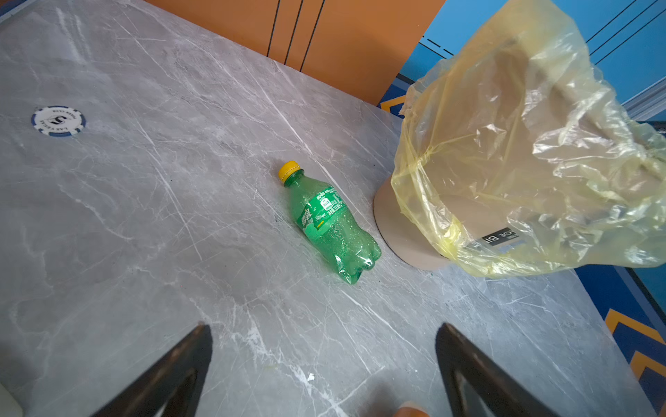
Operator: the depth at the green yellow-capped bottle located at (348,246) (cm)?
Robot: 26.3
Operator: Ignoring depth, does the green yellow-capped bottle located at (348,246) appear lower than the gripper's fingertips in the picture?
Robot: no
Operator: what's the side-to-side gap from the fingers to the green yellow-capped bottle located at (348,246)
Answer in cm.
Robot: right: 2.9
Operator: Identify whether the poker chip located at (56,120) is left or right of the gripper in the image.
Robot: left
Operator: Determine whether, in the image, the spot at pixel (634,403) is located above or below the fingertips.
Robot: below
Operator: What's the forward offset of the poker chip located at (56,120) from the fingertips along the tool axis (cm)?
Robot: 20.3
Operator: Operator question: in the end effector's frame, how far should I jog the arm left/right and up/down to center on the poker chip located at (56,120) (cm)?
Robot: left: 28.3 and up: 5.1
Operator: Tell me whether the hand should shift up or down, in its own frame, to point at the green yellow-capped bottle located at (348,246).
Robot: down
